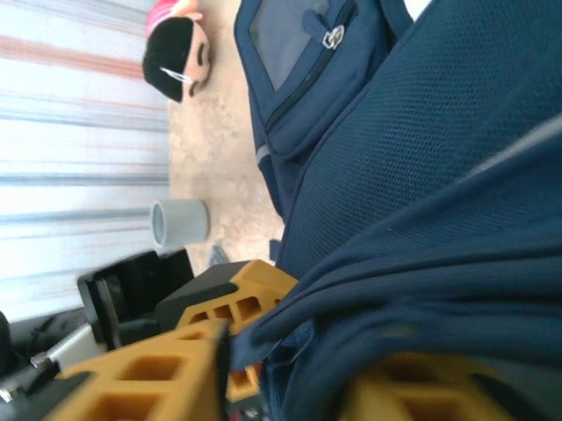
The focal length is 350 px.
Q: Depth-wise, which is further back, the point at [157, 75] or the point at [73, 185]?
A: The point at [73, 185]
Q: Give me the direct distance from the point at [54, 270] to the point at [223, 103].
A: 46.7cm
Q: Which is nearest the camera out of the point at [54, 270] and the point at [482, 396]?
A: The point at [482, 396]
